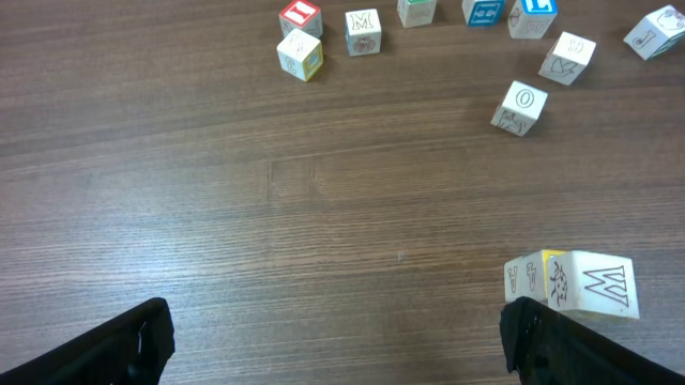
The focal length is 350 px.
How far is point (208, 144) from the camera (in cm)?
31.8
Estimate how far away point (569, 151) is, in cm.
30.1
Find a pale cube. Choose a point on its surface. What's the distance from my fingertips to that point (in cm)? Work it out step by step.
Where the fingertips would meet: pixel (339, 316), depth ≈ 9.5 cm
Pale cube: pixel (517, 113), depth ≈ 28.6 cm
Forward = object depth - fingertip depth = 28.6 - 9.5 = 19.1 cm
Right of the fingertips ≈ 14.6 cm
Down from the fingertips ≈ -10.0 cm
Total distance = √(forward² + right² + down²) = √(19.1² + 14.6² + (-10.0)²) = 26.0 cm
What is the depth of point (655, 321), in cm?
24.9
